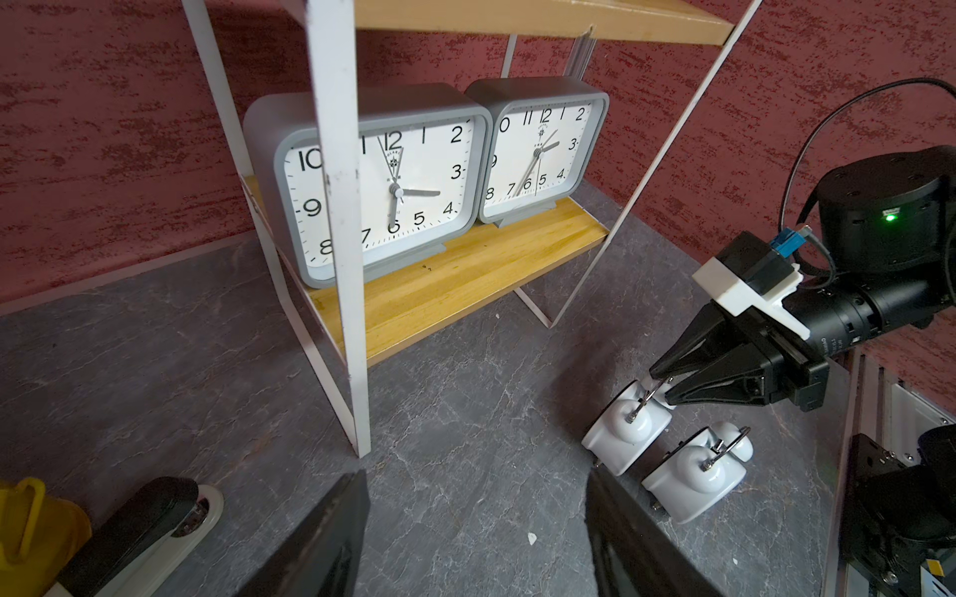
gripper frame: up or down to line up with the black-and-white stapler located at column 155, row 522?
down

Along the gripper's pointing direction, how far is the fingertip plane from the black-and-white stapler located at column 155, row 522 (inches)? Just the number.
2.7

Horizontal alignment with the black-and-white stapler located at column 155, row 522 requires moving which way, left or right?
left

